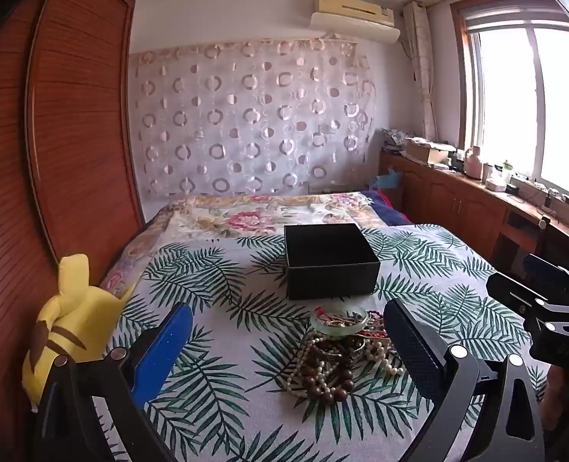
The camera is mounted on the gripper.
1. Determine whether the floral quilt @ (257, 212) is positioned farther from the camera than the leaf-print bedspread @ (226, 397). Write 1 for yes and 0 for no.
1
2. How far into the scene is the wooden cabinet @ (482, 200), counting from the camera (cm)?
106.8
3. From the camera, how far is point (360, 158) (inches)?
86.4
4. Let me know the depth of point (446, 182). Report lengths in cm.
137.7
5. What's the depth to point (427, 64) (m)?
1.510
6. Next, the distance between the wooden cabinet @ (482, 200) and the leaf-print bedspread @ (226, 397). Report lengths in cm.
158.1
